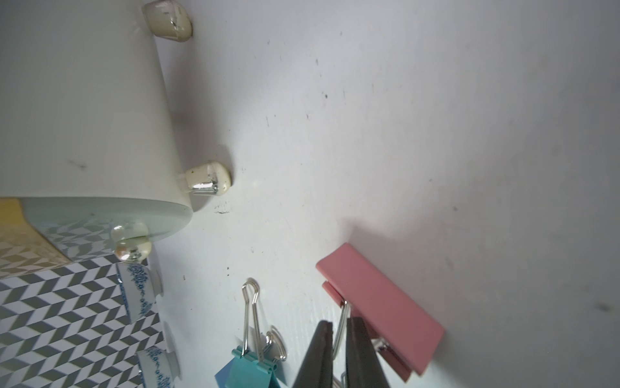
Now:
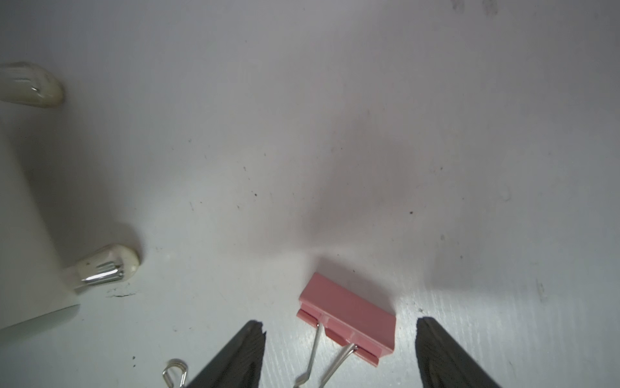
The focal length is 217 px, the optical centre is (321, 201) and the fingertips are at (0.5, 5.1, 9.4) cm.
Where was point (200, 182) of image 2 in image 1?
[275, 91]
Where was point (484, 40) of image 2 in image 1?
out of view
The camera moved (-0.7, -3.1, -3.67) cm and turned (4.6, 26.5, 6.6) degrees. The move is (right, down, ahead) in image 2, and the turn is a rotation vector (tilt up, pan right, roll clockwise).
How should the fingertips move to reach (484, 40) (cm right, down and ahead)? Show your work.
Same point in image 1: out of view, so can't triangulate
Estimated depth ~ 9.6 cm
Right of the camera ~ 7.2 cm
Down from the camera ~ -6.6 cm
Offset = (right, down, depth) - fingertips = (7.2, -6.6, 9.6) - (0.5, 5.1, 9.4) = (6.7, -11.7, 0.2) cm
Between the fingers? no
